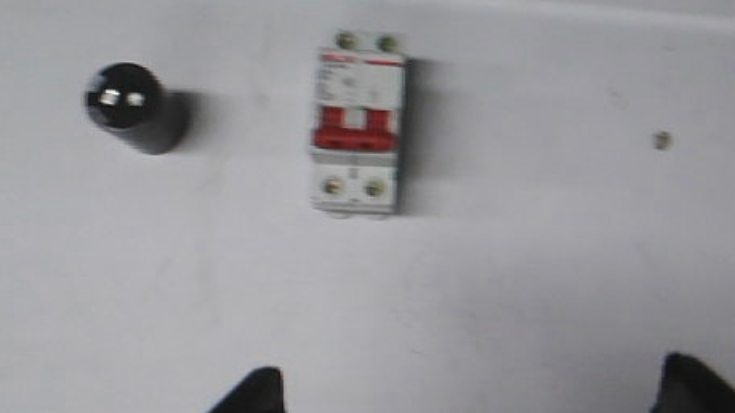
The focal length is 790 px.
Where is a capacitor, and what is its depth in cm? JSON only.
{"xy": [128, 101], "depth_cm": 32.4}
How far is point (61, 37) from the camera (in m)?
0.372
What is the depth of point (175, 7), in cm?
37.9
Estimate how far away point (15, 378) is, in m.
0.348
